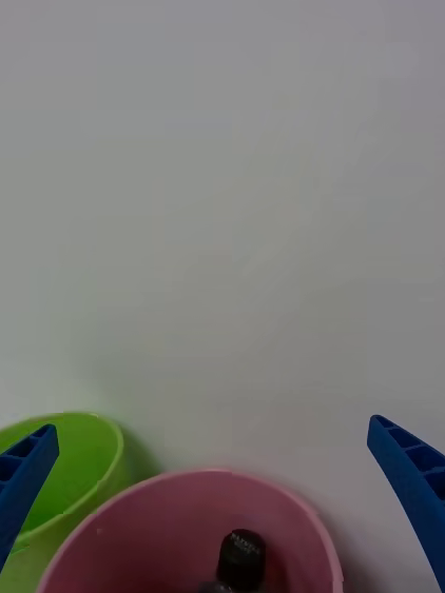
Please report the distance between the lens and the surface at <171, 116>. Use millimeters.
244 mm
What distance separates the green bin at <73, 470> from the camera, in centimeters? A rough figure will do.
42 cm
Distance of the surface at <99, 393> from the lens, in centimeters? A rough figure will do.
37 cm
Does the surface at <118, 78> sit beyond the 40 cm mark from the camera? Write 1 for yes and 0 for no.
0
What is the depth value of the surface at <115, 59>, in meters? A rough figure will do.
0.25 m
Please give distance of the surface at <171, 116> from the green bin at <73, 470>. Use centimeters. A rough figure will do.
36 cm
